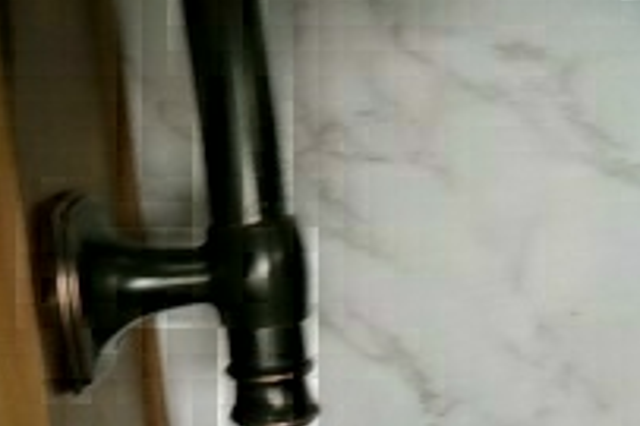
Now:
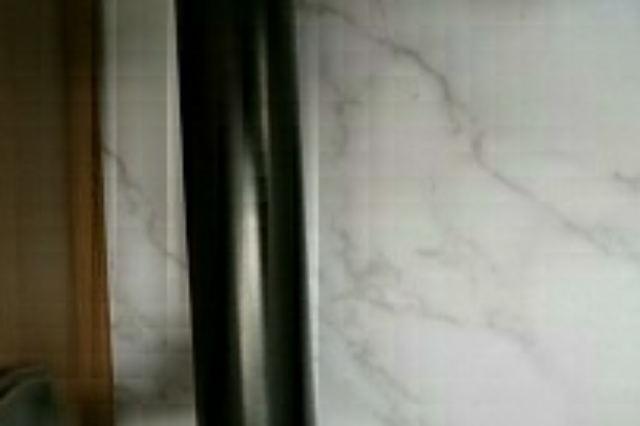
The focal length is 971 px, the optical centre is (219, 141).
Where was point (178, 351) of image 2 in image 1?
[186, 199]
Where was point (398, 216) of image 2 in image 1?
[342, 88]
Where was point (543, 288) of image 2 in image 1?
[450, 132]
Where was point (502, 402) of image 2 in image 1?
[425, 217]
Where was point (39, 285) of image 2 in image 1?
[88, 143]
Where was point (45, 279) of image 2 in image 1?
[92, 139]
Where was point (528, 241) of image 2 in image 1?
[437, 99]
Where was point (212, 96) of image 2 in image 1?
out of view
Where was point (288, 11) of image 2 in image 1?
out of view
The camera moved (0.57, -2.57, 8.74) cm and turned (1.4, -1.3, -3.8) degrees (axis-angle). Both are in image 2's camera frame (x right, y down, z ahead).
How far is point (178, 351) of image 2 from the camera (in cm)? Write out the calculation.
In image 1: (186, 199)
Lens distortion: small
Without the rotation = (186, 199) rotated by (-1.4, 1.3, 3.8) degrees = (203, 221)
Disparity in y = 221 − 351 = -130 px
Pixels from centre = 221 − 141 = 80 px
Depth = (focal length × move down − pixels from centre × move ahead) ÷ disparity = (971 × (-2.57) − 80 × 8.74) ÷ (-130) = (-2495.47 − 699.2) ÷ (-130) = -3194.67 ÷ (-130) = 24.6 cm
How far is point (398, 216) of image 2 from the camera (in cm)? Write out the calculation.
In image 1: (342, 88)
Lens distortion: small
Without the rotation = (342, 88) rotated by (-1.4, 1.3, 3.8) degrees = (367, 121)
Disparity in y = 121 − 216 = -95 px
Pixels from centre = 121 − 141 = -20 px
Depth = (focal length × move down − pixels from centre × move ahead) ÷ disparity = (971 × (-2.57) − (-20) × 8.74) ÷ (-95) = (-2495.47 − (-174.8)) ÷ (-95) = -2320.67 ÷ (-95) = 24.4 cm
